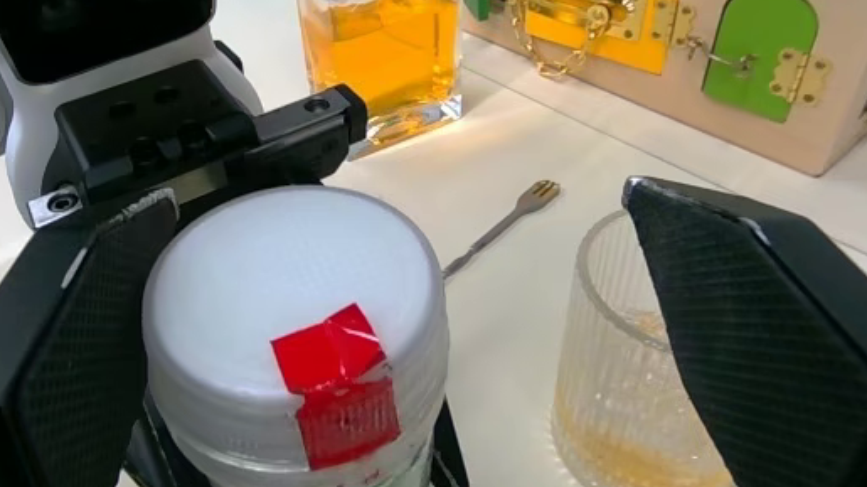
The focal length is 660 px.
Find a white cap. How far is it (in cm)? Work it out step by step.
Location: (280, 258)
Edge pixels: (145, 345), (446, 345)
Size in pixels = 446 - 145 = 301 px
True size ≈ 3.8 cm
Distance from the camera = focal length * true size / size in pixels = 660 * 3.8 / 301 = 8.3 cm
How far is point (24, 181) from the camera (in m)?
0.153
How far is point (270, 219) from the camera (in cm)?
9.8
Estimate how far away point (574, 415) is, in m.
0.236
